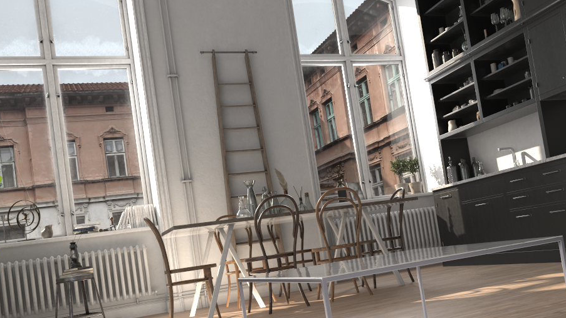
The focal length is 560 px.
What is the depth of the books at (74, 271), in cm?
527.9
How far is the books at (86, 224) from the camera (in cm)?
587.7
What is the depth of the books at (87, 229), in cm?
585.8
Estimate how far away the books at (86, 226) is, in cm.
584.9
